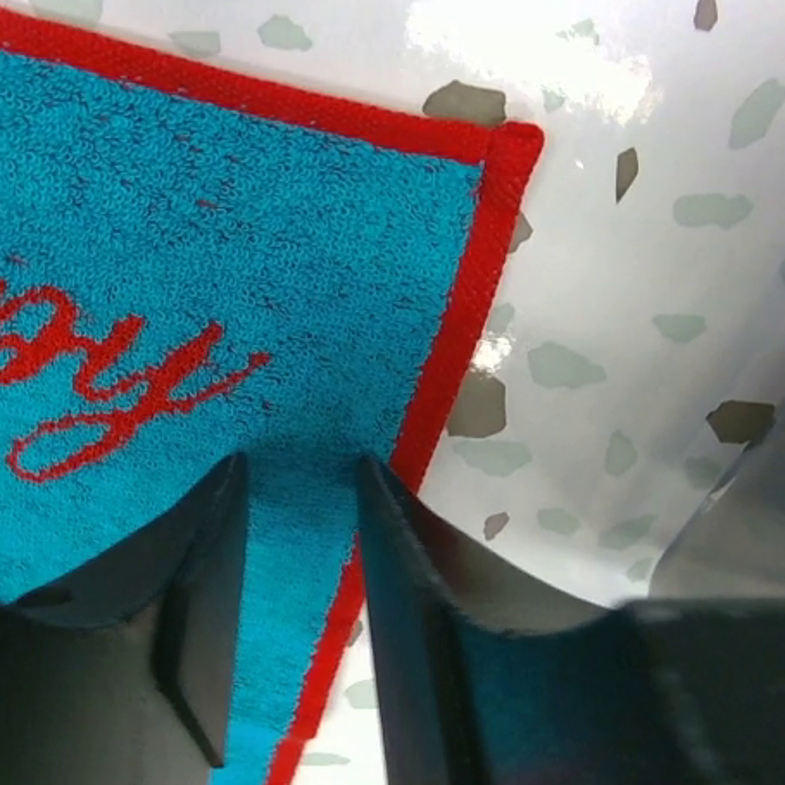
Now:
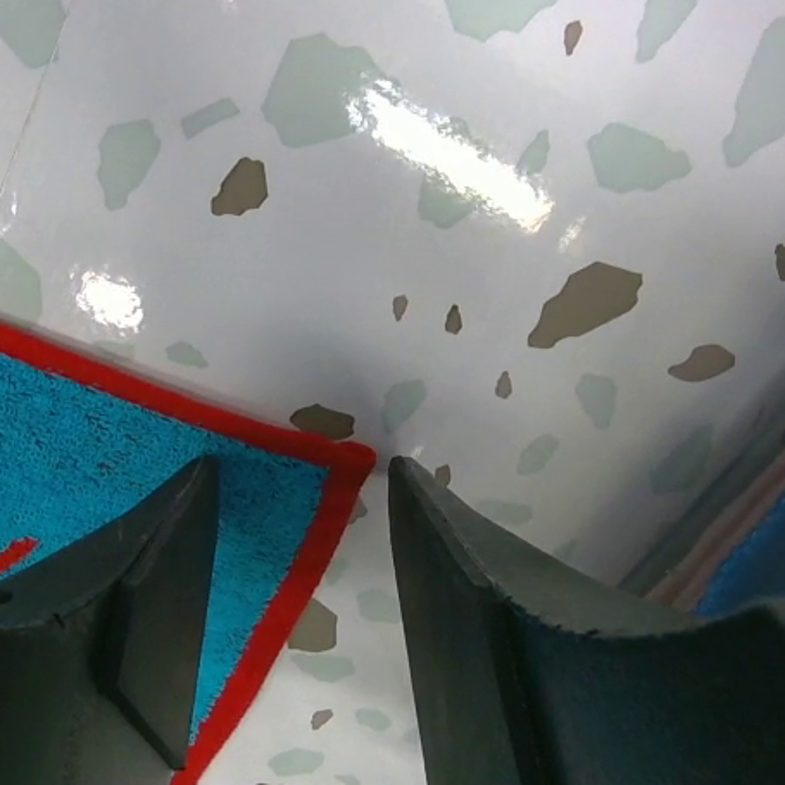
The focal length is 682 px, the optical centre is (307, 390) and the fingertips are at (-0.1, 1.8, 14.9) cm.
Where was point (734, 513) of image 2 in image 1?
out of view
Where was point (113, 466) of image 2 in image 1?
[214, 202]
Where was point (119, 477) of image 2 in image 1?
[224, 216]
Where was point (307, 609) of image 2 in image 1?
[467, 380]
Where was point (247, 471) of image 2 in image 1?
[378, 187]
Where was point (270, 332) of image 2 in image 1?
out of view
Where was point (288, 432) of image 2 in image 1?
[426, 121]
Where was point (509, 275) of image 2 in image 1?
out of view
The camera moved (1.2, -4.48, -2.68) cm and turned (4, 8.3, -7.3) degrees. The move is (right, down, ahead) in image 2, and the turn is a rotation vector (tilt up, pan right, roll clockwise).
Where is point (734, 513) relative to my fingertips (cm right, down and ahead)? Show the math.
Same point in image 1: out of view, so can't triangulate
Depth by eye ≈ 15.5 cm
Right of the camera ≈ 9.9 cm
Down from the camera ≈ 2.8 cm
Offset = (right, down, depth) − fingertips = (9.9, 2.8, 15.5) − (-0.1, 1.8, 14.9) = (10.0, 1.0, 0.6) cm
Between the fingers? no
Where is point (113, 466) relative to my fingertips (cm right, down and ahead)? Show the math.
Same point in image 1: (214, 202)
Lens distortion: small
With the camera's turn undone = (214, 202) rotated by (-4, -8.3, 7.3) degrees = (136, 231)
Shift in y = 231 − 466 = -235 px
Pixels from centre = 231 − 390 = -159 px
Depth = (focal length × move down − pixels from centre × move ahead) ÷ shift = (682 × (-4.48) − (-159) × (-2.68)) ÷ (-235) = (-3055.36 − 426.12) ÷ (-235) = -3481.48 ÷ (-235) = 14.8 cm
Right of the camera = (x − centre x) × depth ÷ focal length = (113 − 307) × 14.8 ÷ 682 = -4.2 cm
Down from the camera = (y − centre y) × depth ÷ focal length = (466 − 390) × 14.8 ÷ 682 = 1.6 cm
Offset = (right, down, depth) − fingertips = (-4.2, 1.6, 14.8) − (-0.1, 1.8, 14.9) = (-4.1, -0.2, -0.1) cm
Between the fingers? maybe
